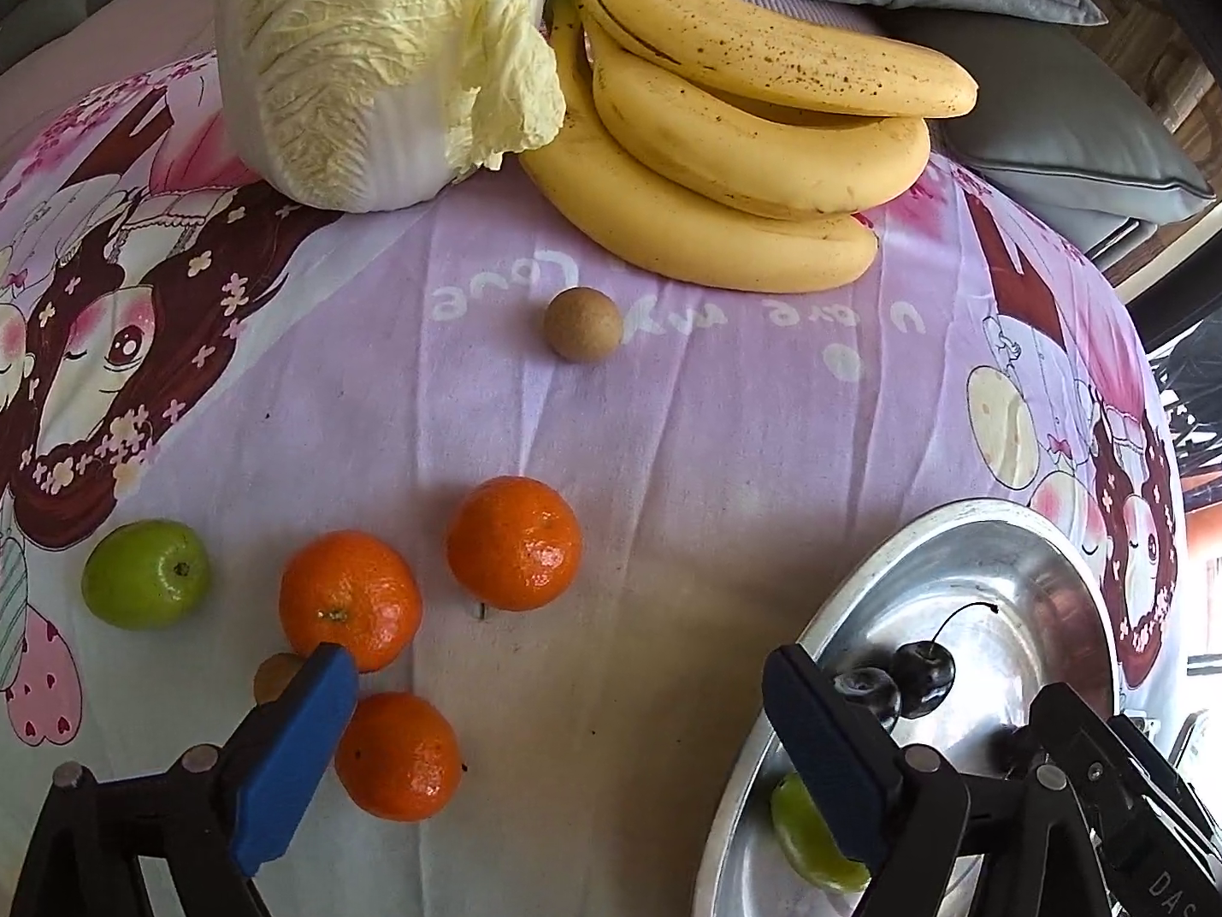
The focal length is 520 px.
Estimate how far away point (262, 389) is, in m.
0.161
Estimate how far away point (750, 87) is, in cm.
12.4
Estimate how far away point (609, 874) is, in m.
0.133
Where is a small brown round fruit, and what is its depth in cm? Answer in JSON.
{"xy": [584, 325], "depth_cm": 15.4}
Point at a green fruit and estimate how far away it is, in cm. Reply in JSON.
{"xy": [147, 572], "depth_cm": 12.2}
